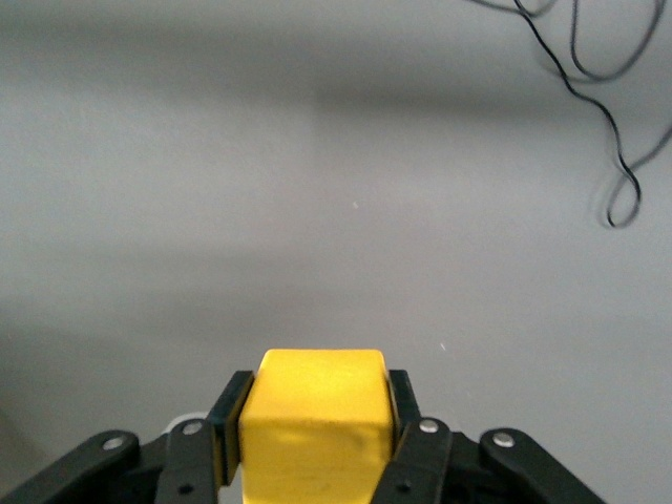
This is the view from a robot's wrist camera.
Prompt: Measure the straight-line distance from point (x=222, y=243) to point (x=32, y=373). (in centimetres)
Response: 37.2 centimetres

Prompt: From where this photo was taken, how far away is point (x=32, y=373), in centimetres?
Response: 61.9 centimetres

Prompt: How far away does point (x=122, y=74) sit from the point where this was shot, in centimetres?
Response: 52.4 centimetres

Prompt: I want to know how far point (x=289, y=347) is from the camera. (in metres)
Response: 0.590 metres

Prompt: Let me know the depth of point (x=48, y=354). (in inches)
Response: 24.1 inches

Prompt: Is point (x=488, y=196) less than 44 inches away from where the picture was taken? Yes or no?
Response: Yes

